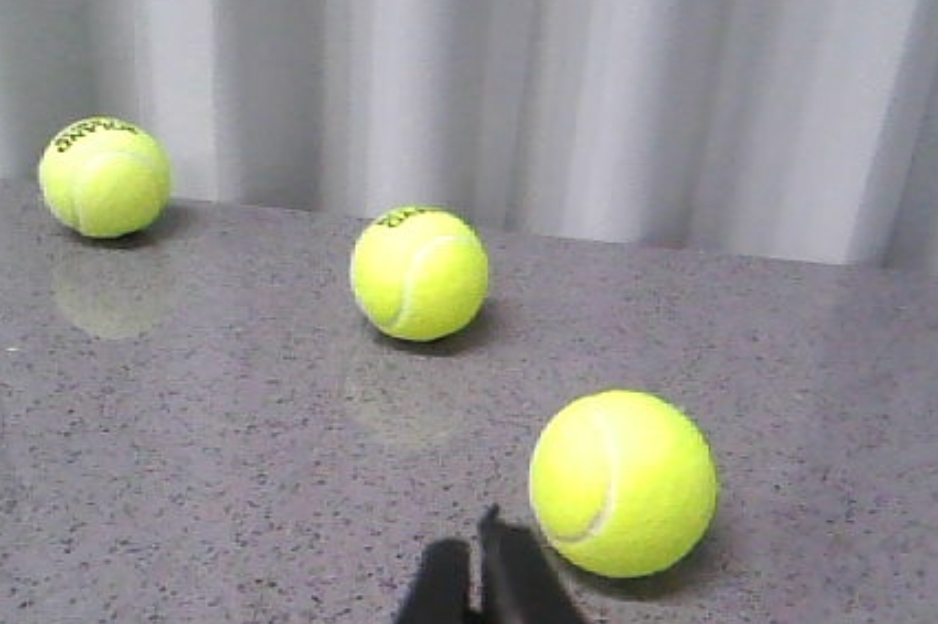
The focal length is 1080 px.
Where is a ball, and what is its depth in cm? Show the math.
Location: (619, 468)
Endpoints: (530, 483), (716, 483)
Span in pixels = 716 - 530 = 186 px
Actual span ≈ 6.5 cm
Distance = focal length · actual span / span in pixels = 1080 · 6.5 / 186 = 37.7 cm
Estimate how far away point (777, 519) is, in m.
0.441
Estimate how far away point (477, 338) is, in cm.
55.7
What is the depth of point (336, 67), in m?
0.670
